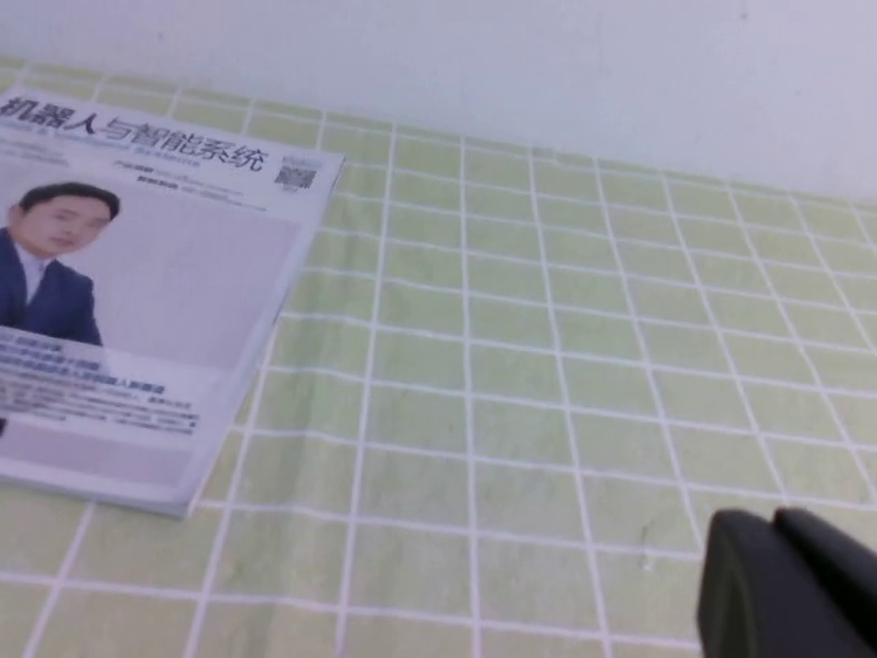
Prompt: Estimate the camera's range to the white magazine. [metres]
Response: 0.419

